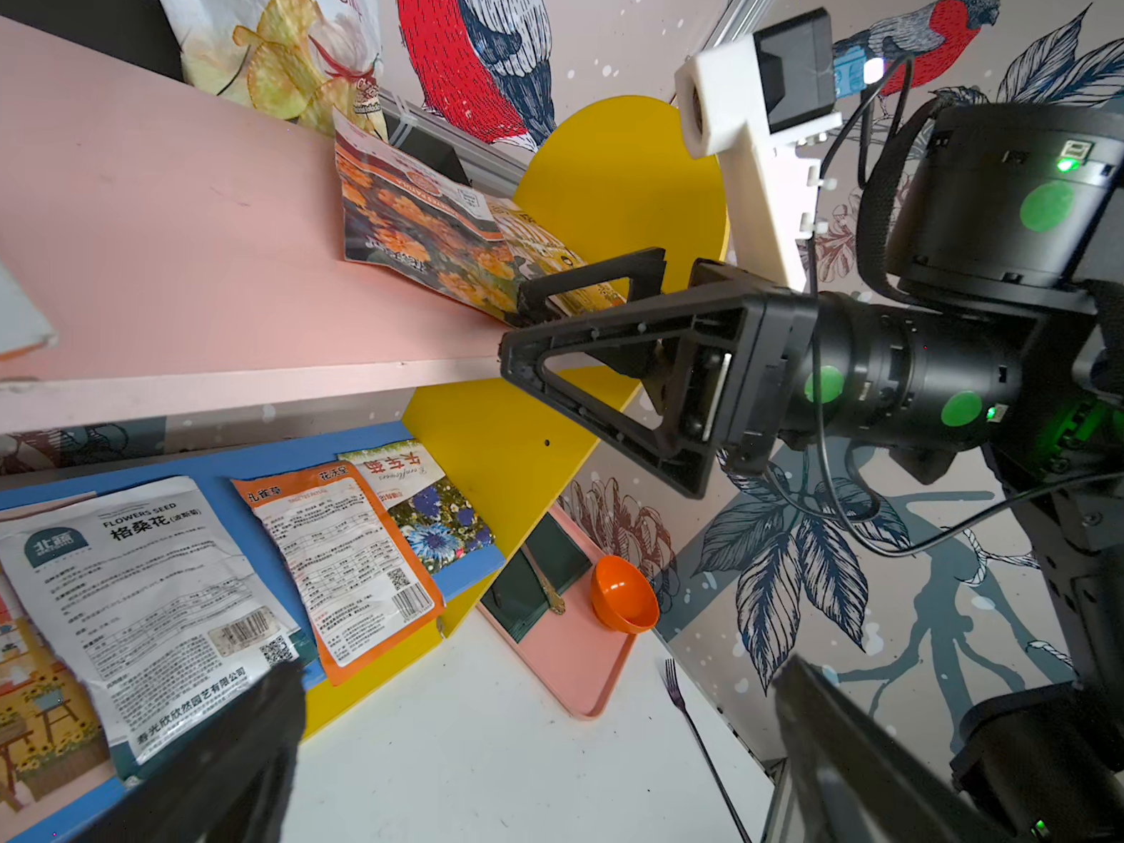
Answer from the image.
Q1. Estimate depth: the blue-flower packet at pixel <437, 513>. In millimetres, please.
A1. Approximately 487 millimetres.

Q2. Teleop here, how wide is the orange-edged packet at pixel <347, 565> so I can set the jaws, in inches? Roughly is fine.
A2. Looks like 4 inches.

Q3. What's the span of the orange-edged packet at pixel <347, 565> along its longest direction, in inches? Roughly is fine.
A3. I make the orange-edged packet at pixel <347, 565> about 7 inches.

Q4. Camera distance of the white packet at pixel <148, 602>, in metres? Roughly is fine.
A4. 0.29 metres or so.

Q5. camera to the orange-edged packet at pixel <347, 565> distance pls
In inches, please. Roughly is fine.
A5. That's 16 inches.

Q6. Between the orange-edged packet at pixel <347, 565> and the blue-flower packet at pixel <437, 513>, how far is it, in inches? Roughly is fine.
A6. ~4 inches

